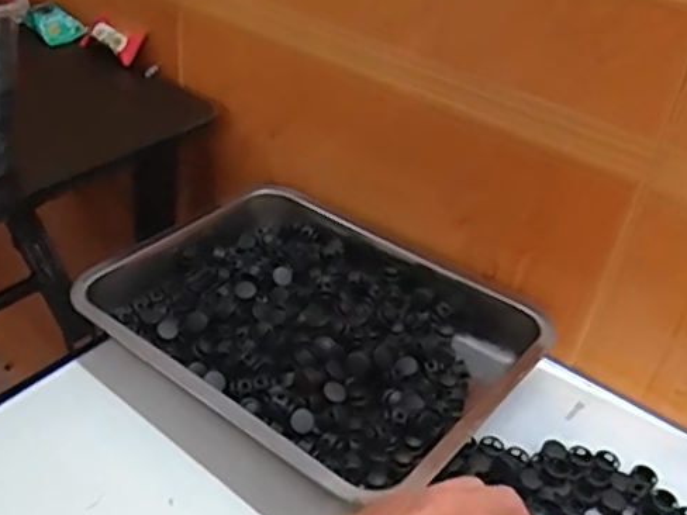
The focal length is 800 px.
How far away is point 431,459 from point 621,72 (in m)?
0.280

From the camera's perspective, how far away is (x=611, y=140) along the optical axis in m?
0.567

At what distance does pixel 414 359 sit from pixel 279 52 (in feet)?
0.991

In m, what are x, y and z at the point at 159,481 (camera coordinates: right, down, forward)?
(-0.121, 0.148, 0.523)

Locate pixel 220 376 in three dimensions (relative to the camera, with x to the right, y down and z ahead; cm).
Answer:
(-8.7, 8.4, 56.4)

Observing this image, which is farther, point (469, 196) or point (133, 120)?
point (133, 120)

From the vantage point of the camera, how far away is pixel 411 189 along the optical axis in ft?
2.278

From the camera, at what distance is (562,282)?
0.636m

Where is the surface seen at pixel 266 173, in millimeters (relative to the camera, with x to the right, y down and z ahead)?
(-74, -80, 765)

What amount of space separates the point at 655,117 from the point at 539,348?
0.178 m

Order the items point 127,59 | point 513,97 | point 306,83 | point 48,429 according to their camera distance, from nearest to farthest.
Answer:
point 48,429
point 513,97
point 306,83
point 127,59

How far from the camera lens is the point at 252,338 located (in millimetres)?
592

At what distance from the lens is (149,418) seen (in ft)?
1.901

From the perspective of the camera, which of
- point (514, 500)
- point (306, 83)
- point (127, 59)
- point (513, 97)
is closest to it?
point (514, 500)

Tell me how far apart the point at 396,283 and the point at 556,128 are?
0.183m

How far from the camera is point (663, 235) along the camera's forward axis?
0.569m

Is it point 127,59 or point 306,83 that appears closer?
point 306,83

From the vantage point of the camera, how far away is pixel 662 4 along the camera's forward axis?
49.9cm

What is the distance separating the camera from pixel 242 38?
738 mm

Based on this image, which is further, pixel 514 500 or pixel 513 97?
pixel 513 97

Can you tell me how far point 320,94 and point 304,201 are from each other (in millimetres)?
101

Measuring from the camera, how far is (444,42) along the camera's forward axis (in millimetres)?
617

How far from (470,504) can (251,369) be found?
0.690 ft
